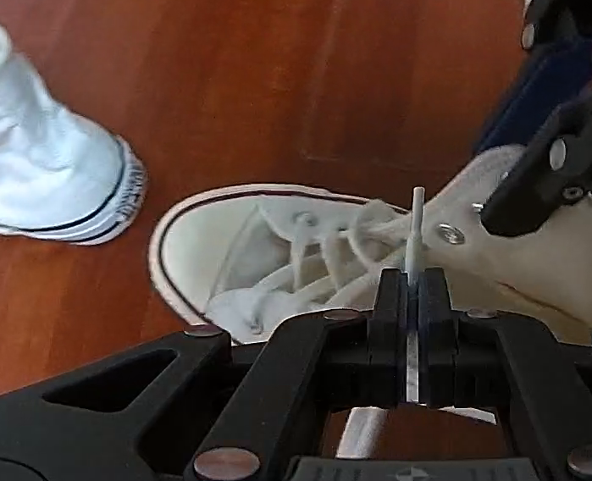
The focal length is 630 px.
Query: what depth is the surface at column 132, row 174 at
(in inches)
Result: About 14.0 in
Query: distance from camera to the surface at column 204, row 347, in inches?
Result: About 3.9 in
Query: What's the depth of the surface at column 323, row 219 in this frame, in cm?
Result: About 28.1 cm
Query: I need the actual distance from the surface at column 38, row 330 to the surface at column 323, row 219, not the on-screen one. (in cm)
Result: About 20.5 cm
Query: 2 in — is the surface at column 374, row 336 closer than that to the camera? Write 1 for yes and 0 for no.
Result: 0
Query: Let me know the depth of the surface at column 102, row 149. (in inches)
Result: About 13.2 in
